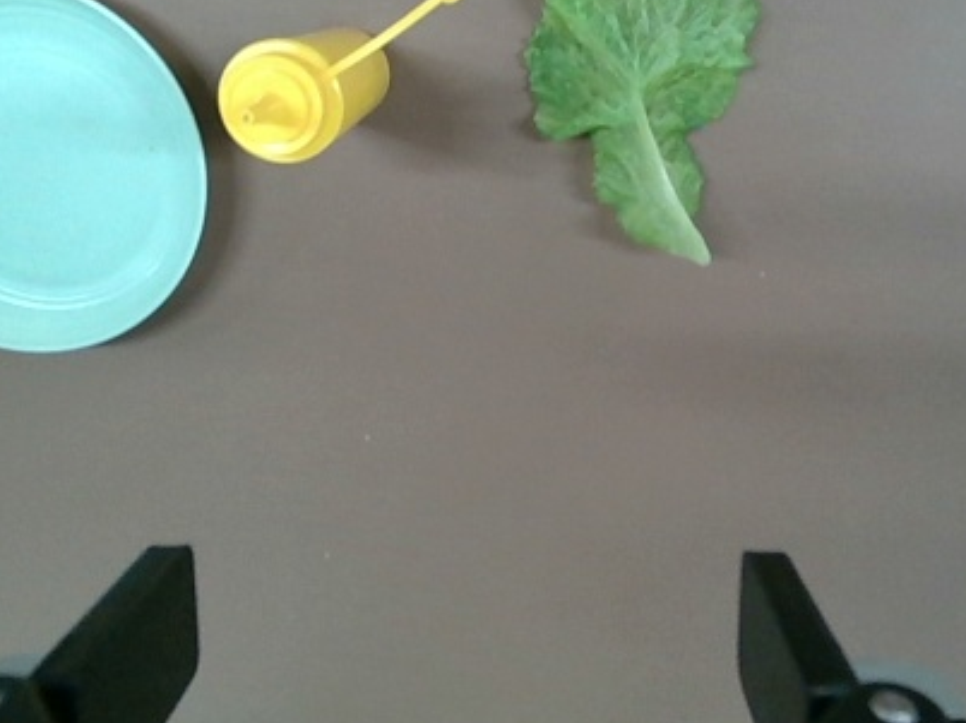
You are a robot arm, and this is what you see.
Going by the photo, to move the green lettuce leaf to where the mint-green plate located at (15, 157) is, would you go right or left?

left

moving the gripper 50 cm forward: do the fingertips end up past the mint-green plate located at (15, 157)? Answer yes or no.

Yes.

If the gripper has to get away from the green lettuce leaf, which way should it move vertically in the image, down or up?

down

